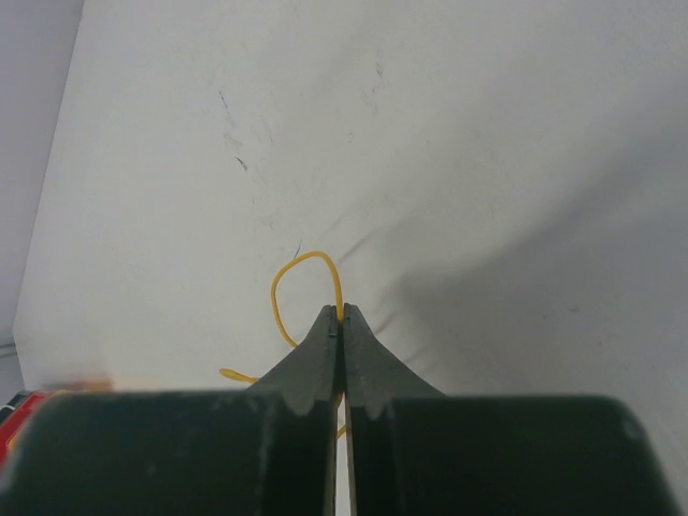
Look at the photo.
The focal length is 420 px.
Question: Determine the additional camera distance of pixel [1, 255] over pixel [592, 120]. (Unit: cm)
Answer: ~51.1 centimetres

Question: How far is pixel [1, 255] away from pixel [387, 219]? (Unit: cm)
Answer: ~71.1 centimetres

Question: Range to pixel [561, 82]? (Unit: cm)
Answer: ~13.0 centimetres

Question: Which is the more distant of pixel [387, 219] and pixel [197, 374]?
Answer: pixel [197, 374]

Question: How far does pixel [579, 120] lie from the point of view of this shot? (Unit: cm)
Answer: ~12.8 centimetres

